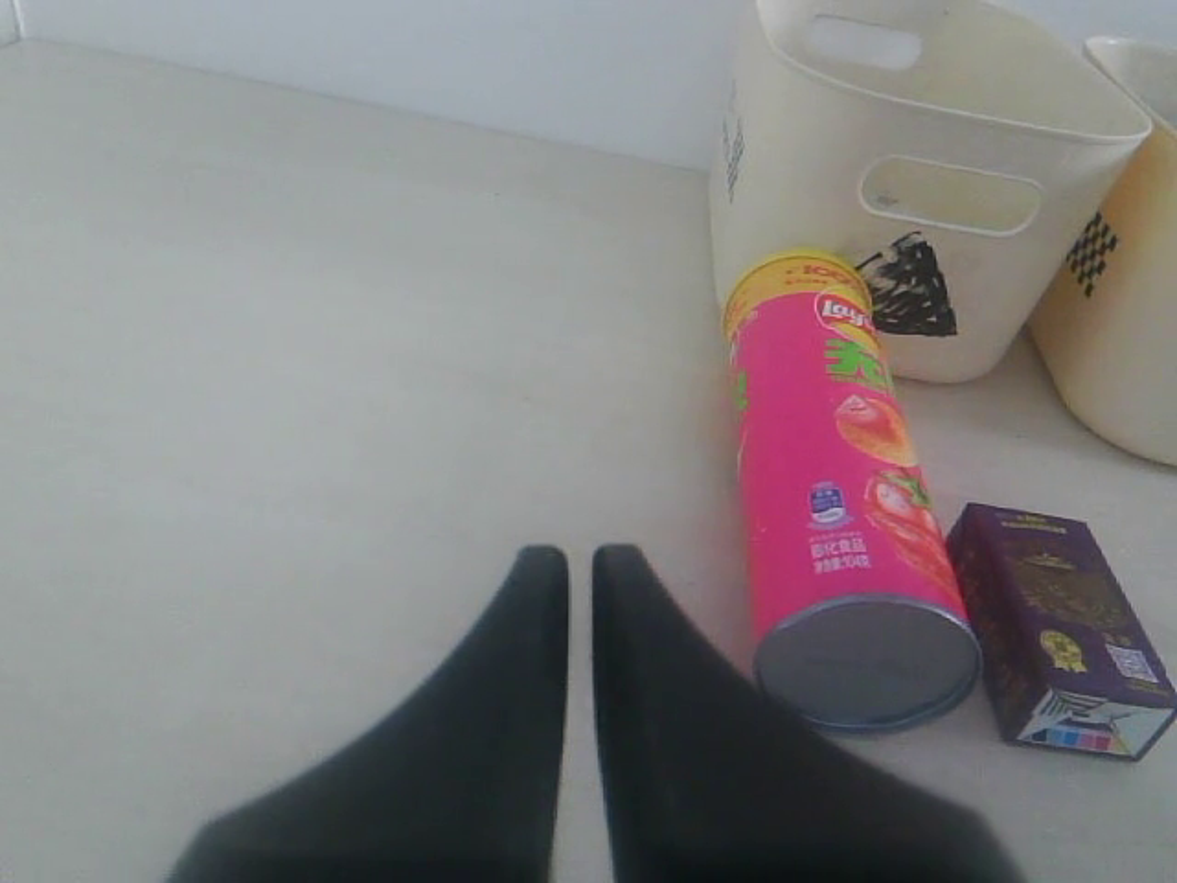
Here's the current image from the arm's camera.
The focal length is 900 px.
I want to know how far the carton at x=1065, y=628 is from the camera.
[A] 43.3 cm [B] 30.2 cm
[B] 30.2 cm
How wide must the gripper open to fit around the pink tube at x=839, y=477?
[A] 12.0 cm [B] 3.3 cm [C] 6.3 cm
[C] 6.3 cm
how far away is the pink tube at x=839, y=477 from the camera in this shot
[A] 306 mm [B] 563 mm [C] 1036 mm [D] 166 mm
[A] 306 mm
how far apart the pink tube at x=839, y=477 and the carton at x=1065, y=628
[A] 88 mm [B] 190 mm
[A] 88 mm
